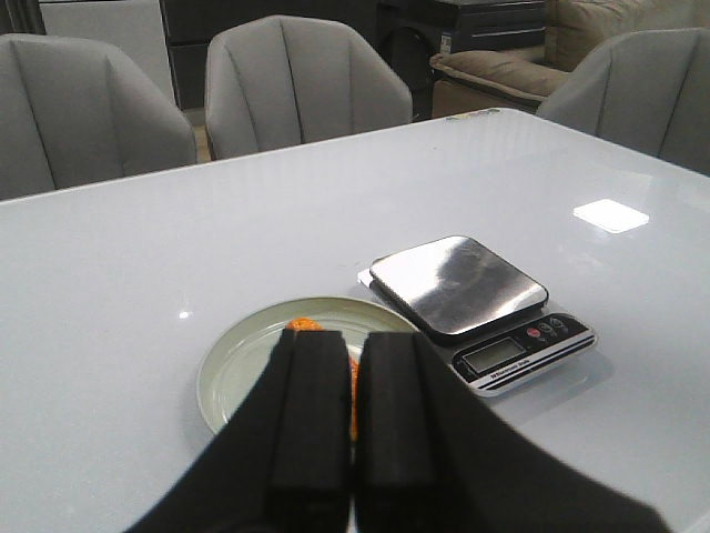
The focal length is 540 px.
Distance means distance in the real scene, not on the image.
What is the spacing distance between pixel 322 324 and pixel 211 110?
2.350ft

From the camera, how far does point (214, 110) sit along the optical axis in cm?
109.9

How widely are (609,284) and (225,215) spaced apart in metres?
0.488

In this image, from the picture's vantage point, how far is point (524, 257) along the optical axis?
2.151 ft

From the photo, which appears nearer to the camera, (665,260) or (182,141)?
(665,260)

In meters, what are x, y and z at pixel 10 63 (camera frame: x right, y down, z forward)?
(-0.626, -0.322, 0.992)

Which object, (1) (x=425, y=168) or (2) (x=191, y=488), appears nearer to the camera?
(2) (x=191, y=488)

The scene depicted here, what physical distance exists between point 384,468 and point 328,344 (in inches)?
1.28

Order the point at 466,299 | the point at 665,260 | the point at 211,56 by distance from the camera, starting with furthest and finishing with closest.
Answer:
the point at 211,56 > the point at 665,260 > the point at 466,299

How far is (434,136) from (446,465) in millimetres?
989

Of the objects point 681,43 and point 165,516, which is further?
point 681,43

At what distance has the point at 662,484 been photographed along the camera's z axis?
0.391 m

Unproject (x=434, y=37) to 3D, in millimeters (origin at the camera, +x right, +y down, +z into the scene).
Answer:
(304, -794, 2122)

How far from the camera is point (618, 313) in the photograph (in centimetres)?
56.1

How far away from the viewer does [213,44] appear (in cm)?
117.6

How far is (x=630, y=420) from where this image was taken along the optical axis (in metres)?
0.441

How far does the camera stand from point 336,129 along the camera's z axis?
130.1 cm

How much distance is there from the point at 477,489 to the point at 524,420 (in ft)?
1.345

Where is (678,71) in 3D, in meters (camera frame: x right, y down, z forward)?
(0.666, -0.351, 1.132)

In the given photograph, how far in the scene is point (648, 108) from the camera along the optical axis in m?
1.148

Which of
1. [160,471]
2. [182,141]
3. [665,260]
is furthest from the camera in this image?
[182,141]

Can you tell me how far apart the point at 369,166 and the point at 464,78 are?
1.126 m

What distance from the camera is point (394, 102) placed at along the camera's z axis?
4.095ft
